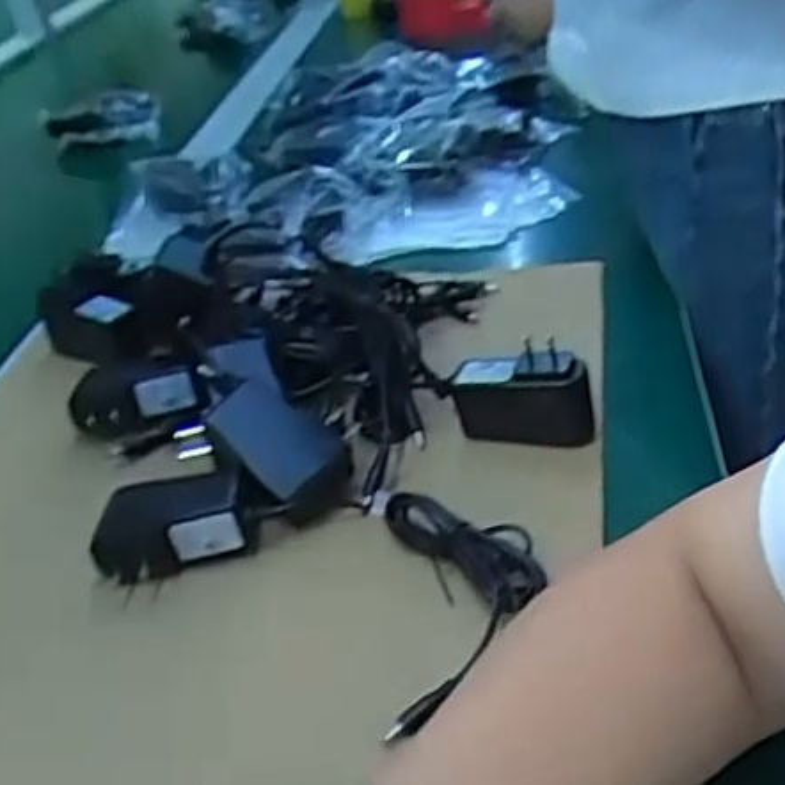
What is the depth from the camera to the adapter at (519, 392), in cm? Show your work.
Edge pixels: (444, 386), (590, 386)
Real size across the view ≈ 7.9 cm
Apparent size = 590 − 444 = 146 px
Focal length ≈ 1020 px
Distance from the camera = focal length × real size / apparent size = 1020 × 7.9 / 146 = 55.2 cm
